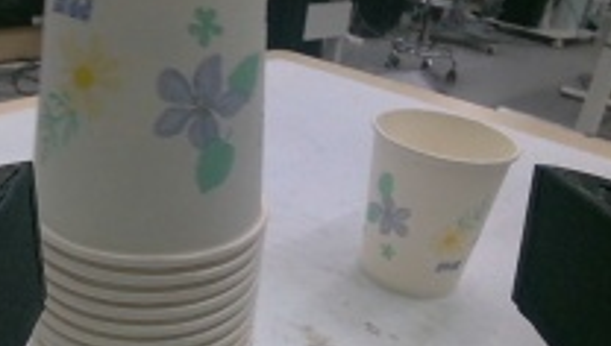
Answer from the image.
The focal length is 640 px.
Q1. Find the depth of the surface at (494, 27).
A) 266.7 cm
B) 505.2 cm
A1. B

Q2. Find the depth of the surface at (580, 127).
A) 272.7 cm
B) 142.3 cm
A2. A

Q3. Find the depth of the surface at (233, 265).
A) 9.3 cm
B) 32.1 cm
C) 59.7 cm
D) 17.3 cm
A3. D

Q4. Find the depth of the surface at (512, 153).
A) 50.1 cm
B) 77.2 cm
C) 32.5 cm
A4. C

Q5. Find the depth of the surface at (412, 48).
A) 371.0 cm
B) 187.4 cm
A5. A

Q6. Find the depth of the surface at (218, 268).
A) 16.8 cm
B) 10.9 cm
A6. A

